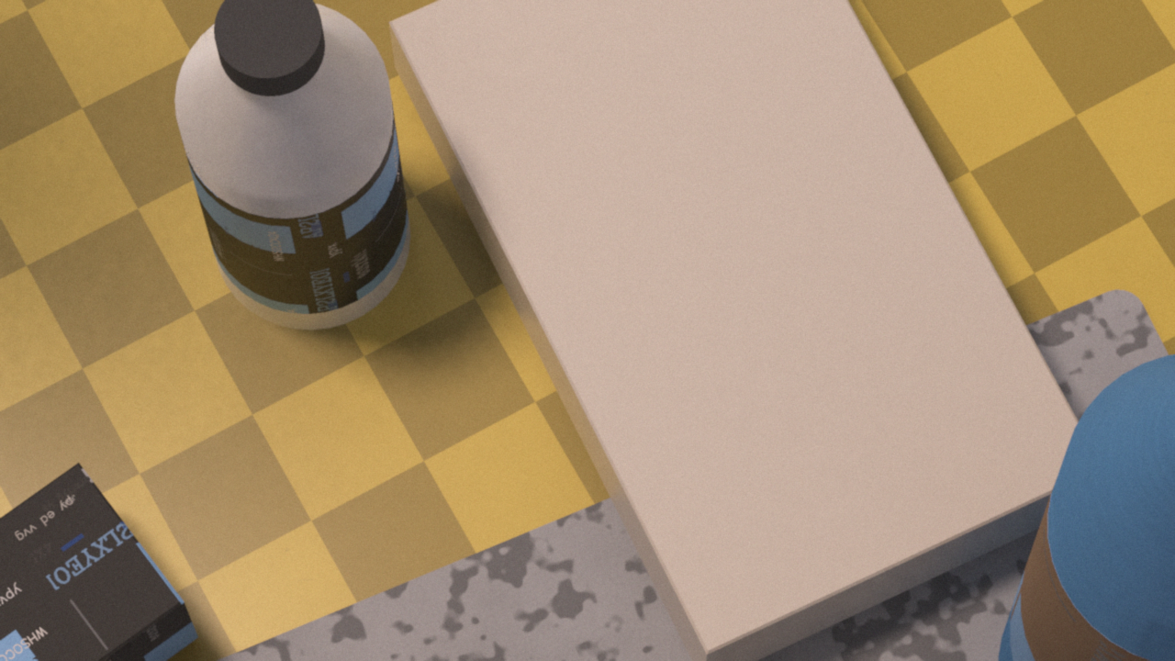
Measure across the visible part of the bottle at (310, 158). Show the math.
Physical size ≈ 6.1 cm
Edges: (193, 176), (397, 146)
Size in the image = sqrt((397 - 193)^2 + (176 - 146)^2) = 206 px
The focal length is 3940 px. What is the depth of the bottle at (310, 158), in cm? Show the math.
Distance = focal length * physical size / size in the image = 3940 * 6.1 / 206 = 116.7 cm
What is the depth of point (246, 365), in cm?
123.2
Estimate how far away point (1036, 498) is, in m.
1.174
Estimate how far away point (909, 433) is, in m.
1.180
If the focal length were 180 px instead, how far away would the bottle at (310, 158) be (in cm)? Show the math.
Distance = focal length * physical size / size in the image = 180 * 6.1 / 206 = 5.3 cm
